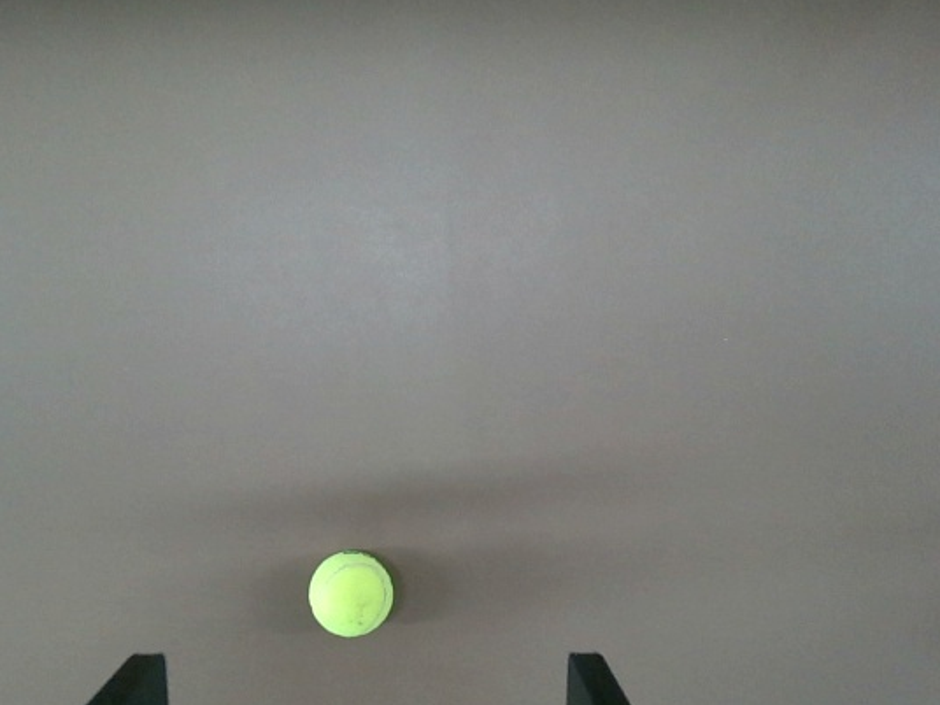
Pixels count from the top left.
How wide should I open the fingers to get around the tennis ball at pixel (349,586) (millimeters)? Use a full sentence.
From the image, the width of the tennis ball at pixel (349,586) is estimated at 65 mm.
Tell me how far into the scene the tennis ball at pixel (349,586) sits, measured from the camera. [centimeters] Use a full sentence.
The distance from the camera to the tennis ball at pixel (349,586) is 52.8 cm.
